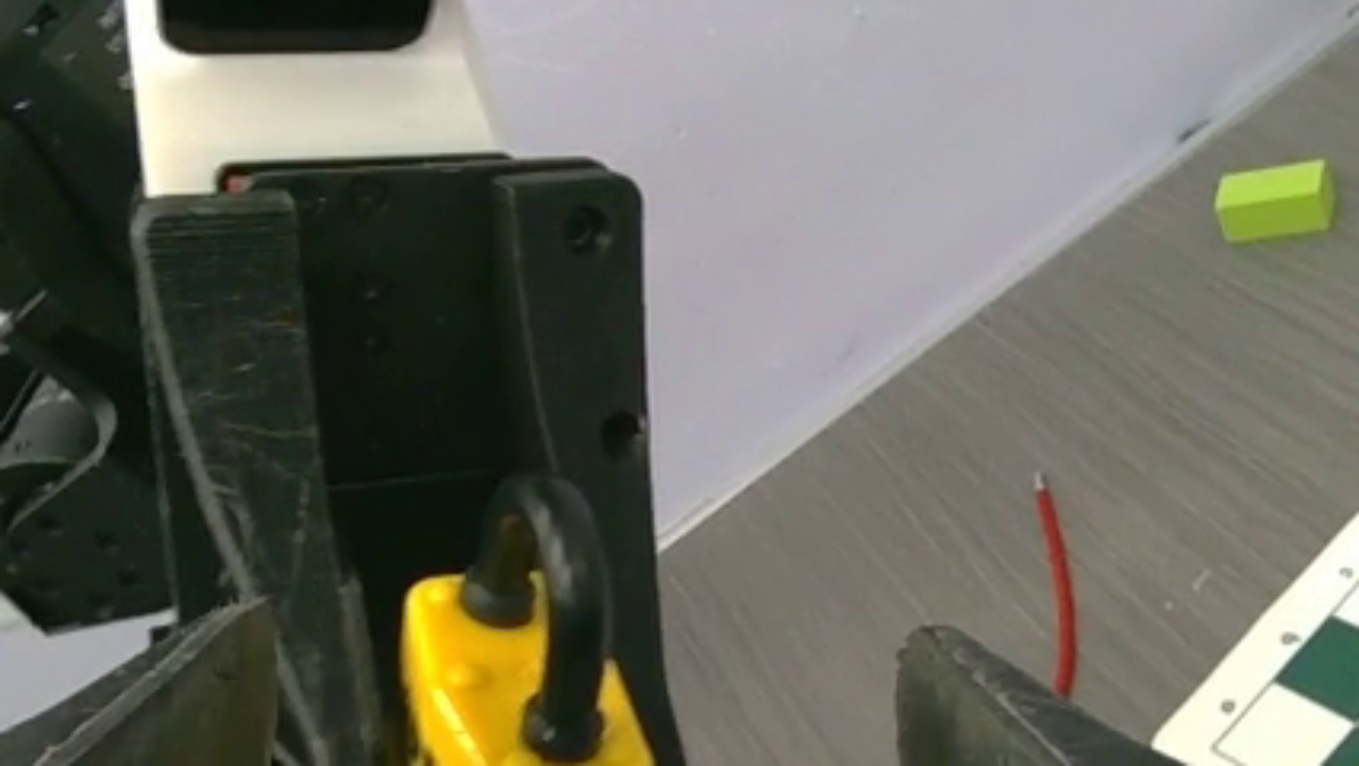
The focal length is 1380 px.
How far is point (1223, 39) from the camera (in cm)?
83.8
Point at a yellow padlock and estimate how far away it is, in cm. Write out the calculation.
Pixel: (531, 748)
Opposite edges: (413, 745), (635, 722)
Size in the image = sqrt((635 - 413)**2 + (745 - 722)**2) = 223 px
True size ~ 3.0 cm
Depth = focal length * true size / size in the image = 1380 * 3.0 / 223 = 18.6 cm
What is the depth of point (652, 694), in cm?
19.8
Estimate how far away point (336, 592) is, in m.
0.194
